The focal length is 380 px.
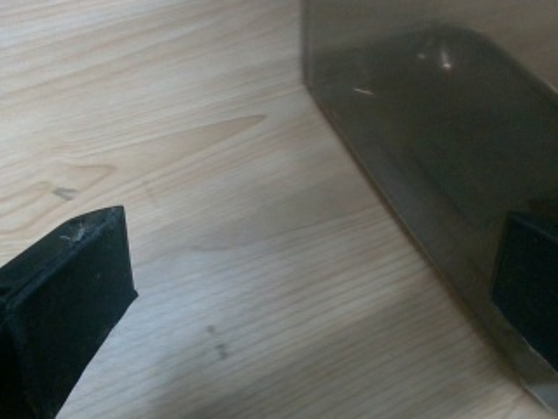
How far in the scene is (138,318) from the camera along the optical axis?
12.8 cm

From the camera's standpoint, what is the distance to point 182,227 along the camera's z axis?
0.482ft

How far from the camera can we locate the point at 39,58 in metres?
0.195

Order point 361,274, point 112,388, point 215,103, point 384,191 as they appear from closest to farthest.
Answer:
point 112,388 < point 361,274 < point 384,191 < point 215,103

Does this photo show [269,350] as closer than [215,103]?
Yes

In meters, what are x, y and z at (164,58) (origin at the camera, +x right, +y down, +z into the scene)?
(-0.061, -0.080, 0.200)

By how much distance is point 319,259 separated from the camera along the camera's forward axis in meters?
0.143

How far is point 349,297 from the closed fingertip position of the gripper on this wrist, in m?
0.037

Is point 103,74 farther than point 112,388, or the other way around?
point 103,74

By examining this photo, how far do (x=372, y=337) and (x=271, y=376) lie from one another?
1.44 inches

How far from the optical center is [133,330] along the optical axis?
0.125 m

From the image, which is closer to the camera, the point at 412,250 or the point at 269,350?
the point at 269,350

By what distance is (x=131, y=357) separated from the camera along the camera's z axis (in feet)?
0.397

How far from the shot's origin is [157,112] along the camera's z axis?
0.586 feet

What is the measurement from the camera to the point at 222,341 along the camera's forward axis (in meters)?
0.125

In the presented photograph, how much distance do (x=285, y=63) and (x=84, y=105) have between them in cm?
10.3

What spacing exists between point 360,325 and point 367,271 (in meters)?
0.021

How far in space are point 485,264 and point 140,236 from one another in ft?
0.411

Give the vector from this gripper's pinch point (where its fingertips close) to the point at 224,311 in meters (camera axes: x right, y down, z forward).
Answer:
(-0.028, 0.028, 0.017)

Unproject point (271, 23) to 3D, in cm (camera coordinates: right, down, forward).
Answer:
(-0.5, -10.9, 22.2)

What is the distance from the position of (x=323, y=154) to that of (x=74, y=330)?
0.127 metres

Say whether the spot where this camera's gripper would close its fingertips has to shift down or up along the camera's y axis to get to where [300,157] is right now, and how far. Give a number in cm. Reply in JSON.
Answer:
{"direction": "up", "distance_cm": 3.0}

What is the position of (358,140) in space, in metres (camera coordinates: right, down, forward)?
(0.036, -0.032, 0.175)

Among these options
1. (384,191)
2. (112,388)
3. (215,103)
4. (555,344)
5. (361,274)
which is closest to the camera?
(555,344)

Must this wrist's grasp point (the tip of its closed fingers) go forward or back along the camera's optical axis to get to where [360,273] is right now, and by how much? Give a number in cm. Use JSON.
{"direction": "forward", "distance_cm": 2.8}

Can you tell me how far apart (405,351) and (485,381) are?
0.027 meters

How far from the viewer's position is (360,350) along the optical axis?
12.7 centimetres
